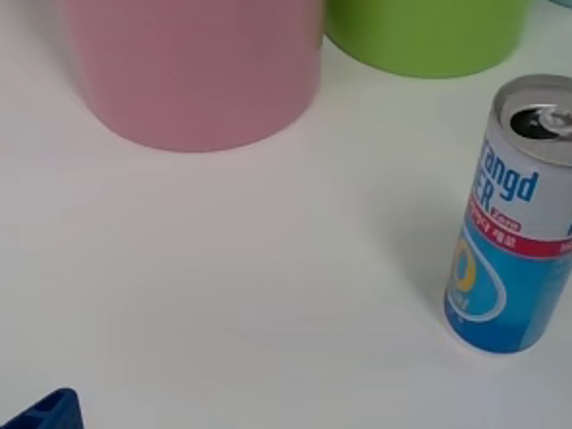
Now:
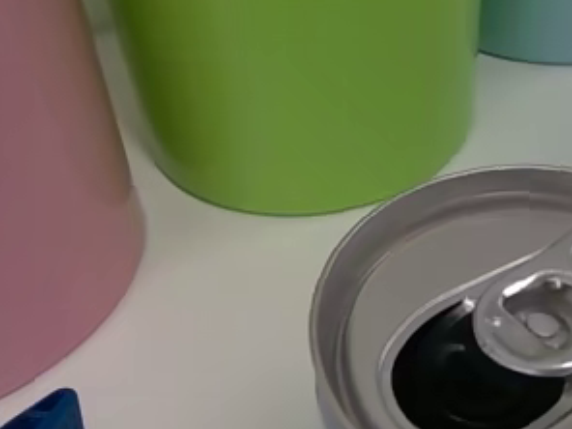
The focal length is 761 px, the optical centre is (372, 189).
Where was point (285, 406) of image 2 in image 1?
[408, 173]
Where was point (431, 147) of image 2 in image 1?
[500, 51]
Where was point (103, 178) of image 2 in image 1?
[323, 38]
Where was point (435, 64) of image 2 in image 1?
[513, 2]
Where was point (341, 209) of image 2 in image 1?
[441, 79]
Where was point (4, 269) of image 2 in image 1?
[280, 77]
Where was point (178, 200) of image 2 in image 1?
[342, 58]
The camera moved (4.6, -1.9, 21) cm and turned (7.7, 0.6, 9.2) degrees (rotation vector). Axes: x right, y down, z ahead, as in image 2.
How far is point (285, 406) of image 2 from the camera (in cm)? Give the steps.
In image 1: (408, 173)
Lens distortion: small
Corrected for the turn = (408, 173) rotated by (-7.7, -0.6, -9.2) degrees = (405, 270)
Parallax in y = 270 - 406 = -136 px
Pixels from centre = 270 - 189 = 81 px
Depth = (focal length · move down - pixels from centre · move ahead) / parallax = (761 · (-1.9) - 81 · 21) / (-136) = (-1445.9 - 1701) / (-136) = -3146.9 / (-136) = 23.1 cm
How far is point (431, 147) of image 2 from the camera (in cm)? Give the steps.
In image 1: (500, 51)
Lens distortion: small
Corrected for the turn = (500, 51) rotated by (-7.7, -0.6, -9.2) degrees = (475, 137)
Parallax in x = 475 - 431 = 44 px
Pixels from centre = 475 - 372 = 103 px
Depth = (focal length · move right - pixels from centre · move ahead) / parallax = (761 · 4.6 - 103 · 21) / 44 = (3500.6 - 2163) / 44 = 1337.6 / 44 = 30.4 cm
